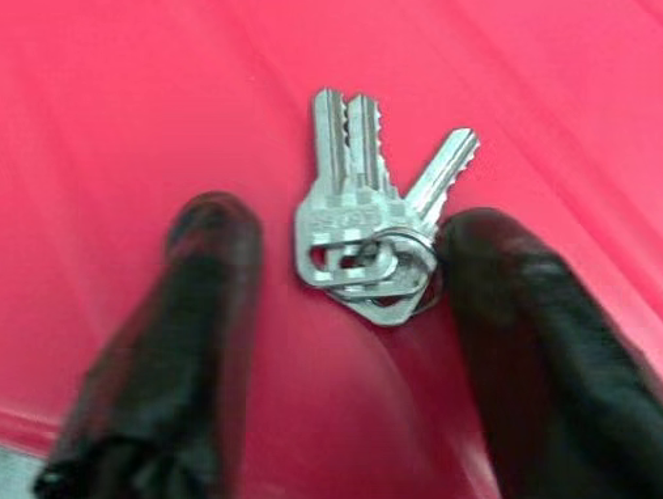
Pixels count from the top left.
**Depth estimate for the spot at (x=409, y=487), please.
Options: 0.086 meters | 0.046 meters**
0.086 meters

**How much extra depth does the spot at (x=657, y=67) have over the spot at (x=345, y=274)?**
0.022 meters.

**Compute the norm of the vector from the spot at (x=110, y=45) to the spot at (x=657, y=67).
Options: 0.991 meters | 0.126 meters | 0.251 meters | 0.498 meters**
0.126 meters

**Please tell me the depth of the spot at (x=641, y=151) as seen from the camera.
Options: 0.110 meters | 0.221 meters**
0.110 meters

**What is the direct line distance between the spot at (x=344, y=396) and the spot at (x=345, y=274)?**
0.021 meters.

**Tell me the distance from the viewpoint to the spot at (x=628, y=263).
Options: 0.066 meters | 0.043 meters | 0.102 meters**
0.102 meters

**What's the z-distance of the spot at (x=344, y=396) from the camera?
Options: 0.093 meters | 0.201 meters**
0.093 meters

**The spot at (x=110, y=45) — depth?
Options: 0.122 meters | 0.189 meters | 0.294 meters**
0.122 meters

